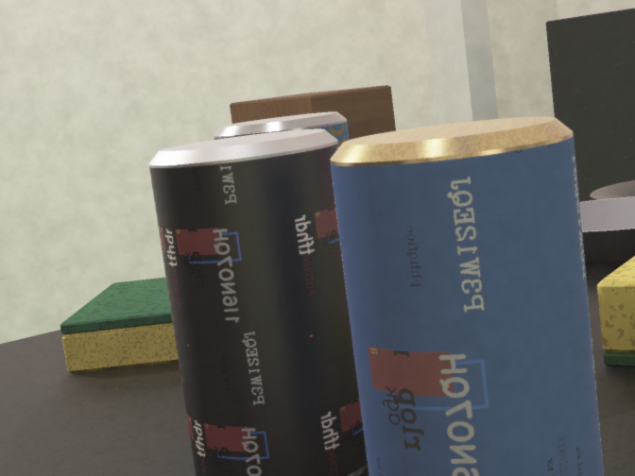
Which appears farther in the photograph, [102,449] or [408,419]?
[102,449]

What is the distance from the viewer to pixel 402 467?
28.5 centimetres

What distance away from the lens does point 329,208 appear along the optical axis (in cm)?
36.3

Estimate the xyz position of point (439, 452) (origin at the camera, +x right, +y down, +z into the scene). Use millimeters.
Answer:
(31, 55, 276)

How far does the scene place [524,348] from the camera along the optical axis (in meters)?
0.270

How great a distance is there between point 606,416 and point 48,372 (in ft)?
1.034

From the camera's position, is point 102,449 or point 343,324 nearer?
point 343,324

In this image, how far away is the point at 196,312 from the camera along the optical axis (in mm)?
362

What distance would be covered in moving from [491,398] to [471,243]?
0.131ft

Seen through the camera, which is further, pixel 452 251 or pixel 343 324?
pixel 343 324

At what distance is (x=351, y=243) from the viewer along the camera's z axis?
284mm

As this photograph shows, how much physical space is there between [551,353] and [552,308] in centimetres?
1.2

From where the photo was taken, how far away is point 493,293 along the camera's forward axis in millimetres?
267

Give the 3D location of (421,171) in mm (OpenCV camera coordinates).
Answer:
(26, -16, 264)

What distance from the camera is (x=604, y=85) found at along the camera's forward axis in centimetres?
276.8

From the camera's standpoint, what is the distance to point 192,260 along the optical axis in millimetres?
358

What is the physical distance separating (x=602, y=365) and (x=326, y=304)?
0.558 feet
